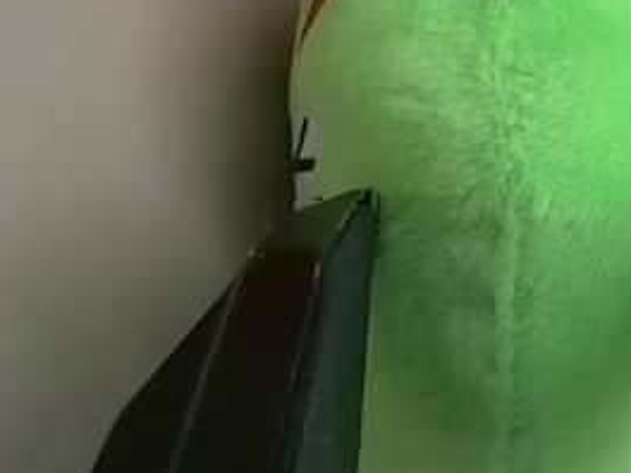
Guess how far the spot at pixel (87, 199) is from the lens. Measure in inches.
About 4.2 in
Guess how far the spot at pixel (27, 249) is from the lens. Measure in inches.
About 3.9 in
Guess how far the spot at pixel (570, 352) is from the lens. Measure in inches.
About 4.1 in
